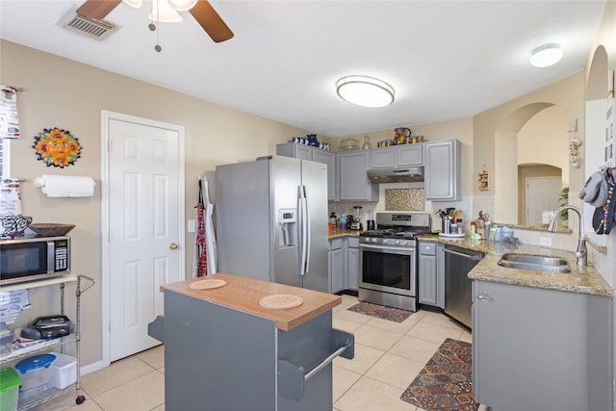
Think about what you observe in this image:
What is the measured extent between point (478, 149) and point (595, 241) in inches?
83.4

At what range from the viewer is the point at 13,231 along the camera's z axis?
2.03 metres

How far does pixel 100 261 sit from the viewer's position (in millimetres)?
2607

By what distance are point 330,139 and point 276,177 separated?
8.92ft

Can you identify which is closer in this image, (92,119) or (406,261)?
(92,119)

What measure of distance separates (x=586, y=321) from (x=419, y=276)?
225 centimetres

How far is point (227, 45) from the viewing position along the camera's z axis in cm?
227

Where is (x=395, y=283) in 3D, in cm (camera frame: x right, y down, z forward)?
(113, 101, 403)

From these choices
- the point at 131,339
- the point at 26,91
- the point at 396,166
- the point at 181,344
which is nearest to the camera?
the point at 181,344

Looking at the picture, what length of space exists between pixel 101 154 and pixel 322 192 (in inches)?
85.7

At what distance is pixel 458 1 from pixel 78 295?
10.4 ft

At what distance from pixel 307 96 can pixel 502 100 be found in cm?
218

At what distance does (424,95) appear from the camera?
3.34 meters

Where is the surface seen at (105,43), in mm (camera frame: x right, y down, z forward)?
(-1454, -1161, 2234)

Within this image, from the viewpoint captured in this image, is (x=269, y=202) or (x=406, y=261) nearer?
(x=269, y=202)

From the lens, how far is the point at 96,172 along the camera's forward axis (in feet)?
8.47

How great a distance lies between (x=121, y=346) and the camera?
2756 mm

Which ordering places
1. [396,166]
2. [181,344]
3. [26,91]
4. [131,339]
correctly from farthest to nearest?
[396,166], [131,339], [26,91], [181,344]

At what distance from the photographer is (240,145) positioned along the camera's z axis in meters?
3.81

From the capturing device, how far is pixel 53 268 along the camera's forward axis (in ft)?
6.88

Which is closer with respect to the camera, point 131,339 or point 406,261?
point 131,339

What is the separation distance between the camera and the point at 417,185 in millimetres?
4602

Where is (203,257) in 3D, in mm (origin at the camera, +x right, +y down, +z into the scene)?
(-1098, 547, 3273)
